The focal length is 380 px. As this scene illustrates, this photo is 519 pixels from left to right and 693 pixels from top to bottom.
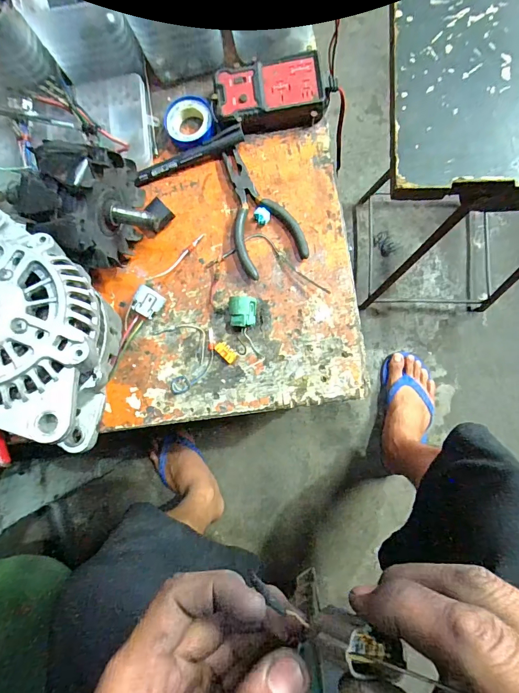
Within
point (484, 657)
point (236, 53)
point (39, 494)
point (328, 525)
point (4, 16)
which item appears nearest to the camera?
point (484, 657)

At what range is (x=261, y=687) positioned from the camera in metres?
0.152

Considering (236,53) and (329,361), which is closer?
(329,361)

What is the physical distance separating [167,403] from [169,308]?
9.6cm

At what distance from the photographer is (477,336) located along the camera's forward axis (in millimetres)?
835

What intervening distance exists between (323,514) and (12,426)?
28.19 inches

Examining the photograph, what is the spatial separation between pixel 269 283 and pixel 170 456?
55.5 centimetres

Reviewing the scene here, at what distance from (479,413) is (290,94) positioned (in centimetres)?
73.8

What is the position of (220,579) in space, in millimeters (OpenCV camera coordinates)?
(-19, 114, 183)

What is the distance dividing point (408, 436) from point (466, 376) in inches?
8.59

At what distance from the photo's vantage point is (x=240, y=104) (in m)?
0.370

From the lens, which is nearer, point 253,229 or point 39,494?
point 253,229

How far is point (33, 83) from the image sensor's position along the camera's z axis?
387 millimetres

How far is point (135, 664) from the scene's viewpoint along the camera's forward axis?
0.542ft

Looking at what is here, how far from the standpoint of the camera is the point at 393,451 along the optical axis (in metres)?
0.720

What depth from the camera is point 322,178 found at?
15.03 inches

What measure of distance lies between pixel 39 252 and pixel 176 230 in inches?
5.66

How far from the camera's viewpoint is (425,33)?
0.360 metres

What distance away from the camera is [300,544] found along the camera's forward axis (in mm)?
830

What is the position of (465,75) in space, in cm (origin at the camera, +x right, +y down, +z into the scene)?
(19.3, -25.4, 35.4)

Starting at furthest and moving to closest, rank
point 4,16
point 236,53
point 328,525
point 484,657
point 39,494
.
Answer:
point 328,525
point 39,494
point 236,53
point 4,16
point 484,657

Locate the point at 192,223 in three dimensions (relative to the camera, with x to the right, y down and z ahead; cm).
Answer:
(-7.0, -12.7, 39.0)
